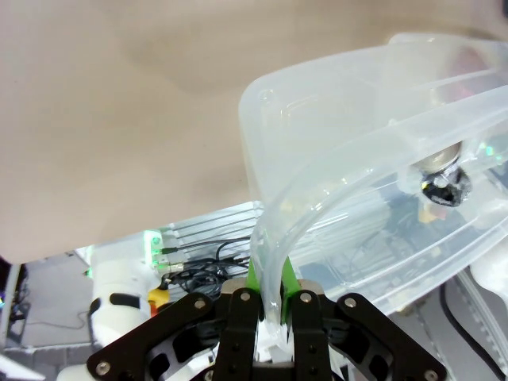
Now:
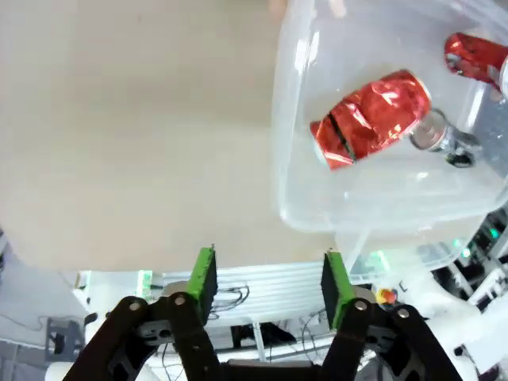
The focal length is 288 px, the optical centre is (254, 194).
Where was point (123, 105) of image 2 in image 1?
[49, 12]
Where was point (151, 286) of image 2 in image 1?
[163, 251]
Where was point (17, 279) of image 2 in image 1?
[45, 283]
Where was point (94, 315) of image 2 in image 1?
[98, 301]
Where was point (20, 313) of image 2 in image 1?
[58, 316]
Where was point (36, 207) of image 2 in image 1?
out of view
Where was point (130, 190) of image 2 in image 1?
[86, 123]
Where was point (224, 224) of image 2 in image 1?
[223, 141]
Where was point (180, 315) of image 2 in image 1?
on the gripper
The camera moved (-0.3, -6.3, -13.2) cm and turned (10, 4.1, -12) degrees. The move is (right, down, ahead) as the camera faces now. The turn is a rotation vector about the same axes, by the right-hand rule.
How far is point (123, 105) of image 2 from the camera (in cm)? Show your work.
Match in image 1: (49, 12)
Lens distortion: too large to triangulate
Estimated depth ≈ 33.0 cm
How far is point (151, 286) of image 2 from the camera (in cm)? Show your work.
Match in image 1: (163, 251)
Lens distortion: too large to triangulate
Estimated depth ≈ 69.3 cm
